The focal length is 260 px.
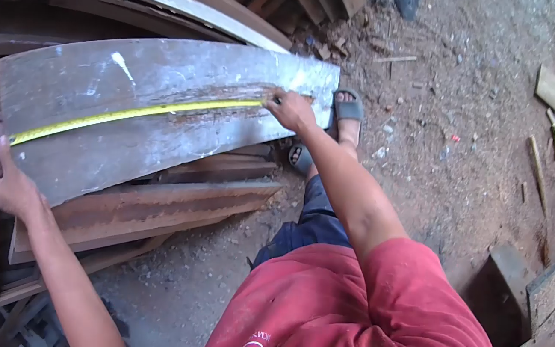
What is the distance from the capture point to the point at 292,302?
1.042ft

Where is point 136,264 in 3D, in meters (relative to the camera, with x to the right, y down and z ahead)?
(-1.142, 0.721, 1.829)

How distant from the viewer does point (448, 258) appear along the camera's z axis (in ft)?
4.06

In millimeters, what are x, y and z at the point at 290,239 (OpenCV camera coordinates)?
(31, 146, 574)

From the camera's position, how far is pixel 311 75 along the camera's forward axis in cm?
89.4

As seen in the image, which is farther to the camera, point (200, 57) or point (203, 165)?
point (203, 165)

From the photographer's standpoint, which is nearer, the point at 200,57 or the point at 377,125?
the point at 200,57

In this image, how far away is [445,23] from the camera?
87.2 centimetres

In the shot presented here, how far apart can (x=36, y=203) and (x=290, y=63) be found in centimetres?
74.3

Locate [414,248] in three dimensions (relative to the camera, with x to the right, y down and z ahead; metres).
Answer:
(0.172, 0.086, 0.285)

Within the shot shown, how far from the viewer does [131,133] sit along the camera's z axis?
1.454ft

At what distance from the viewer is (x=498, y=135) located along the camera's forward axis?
95.8 centimetres

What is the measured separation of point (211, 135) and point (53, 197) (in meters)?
0.39

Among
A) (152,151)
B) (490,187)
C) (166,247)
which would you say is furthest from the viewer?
(166,247)

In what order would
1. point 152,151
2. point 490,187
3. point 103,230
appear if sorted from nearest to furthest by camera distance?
point 152,151, point 103,230, point 490,187

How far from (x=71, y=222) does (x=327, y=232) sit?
573 millimetres

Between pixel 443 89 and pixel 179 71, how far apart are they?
1101mm

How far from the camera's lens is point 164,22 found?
52.6 centimetres

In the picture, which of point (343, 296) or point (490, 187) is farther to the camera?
point (490, 187)

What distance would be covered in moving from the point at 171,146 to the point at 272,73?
14.43 inches

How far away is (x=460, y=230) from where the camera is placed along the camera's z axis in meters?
1.18

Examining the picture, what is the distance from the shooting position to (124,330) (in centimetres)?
242.4

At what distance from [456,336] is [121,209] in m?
0.68
